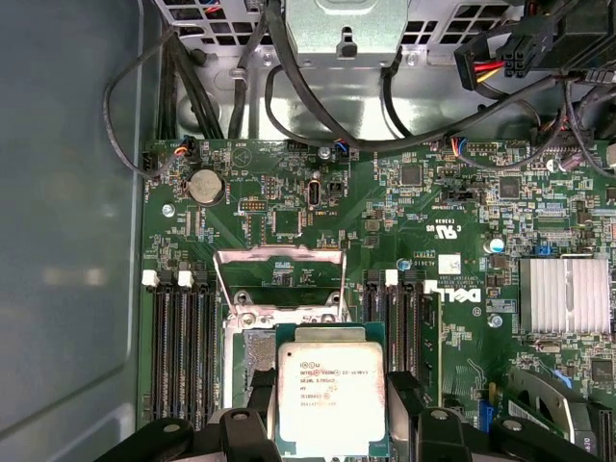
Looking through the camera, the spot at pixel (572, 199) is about 223 millimeters away.
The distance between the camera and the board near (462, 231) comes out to 225 millimeters.
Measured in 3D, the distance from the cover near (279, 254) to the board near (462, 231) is 109 millimeters.
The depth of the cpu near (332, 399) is 146 millimeters.
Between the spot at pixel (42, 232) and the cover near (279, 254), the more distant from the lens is the cover near (279, 254).
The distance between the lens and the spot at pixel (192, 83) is 242 millimeters.
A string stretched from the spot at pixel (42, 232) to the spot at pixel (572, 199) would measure 274 millimeters.
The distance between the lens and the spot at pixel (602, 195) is 222 millimeters.
